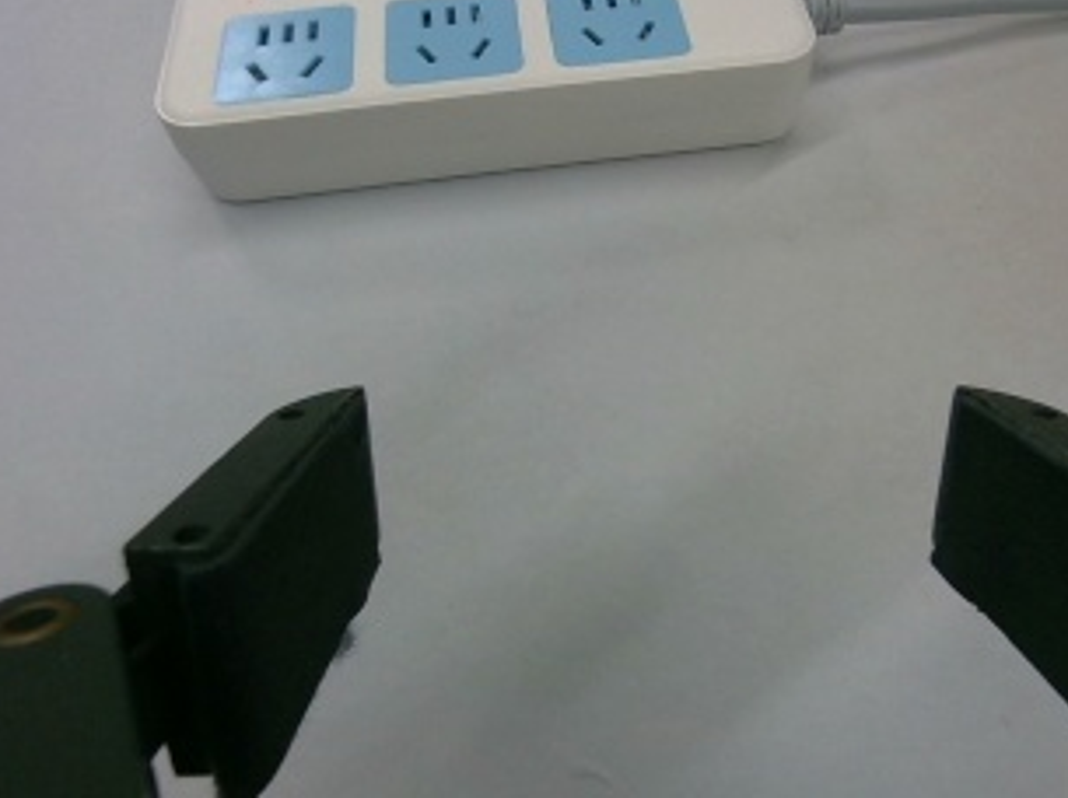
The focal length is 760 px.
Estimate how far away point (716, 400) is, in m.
0.173
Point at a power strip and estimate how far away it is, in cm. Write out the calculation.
Location: (365, 71)
Endpoints: (162, 78), (807, 78)
Size in the image = 807 − 162 = 645 px
Actual size ≈ 16.3 cm
Distance from the camera = focal length × actual size ÷ size in the image = 760 × 16.3 ÷ 645 = 19.2 cm
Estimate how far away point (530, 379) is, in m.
0.176
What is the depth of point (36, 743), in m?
0.050
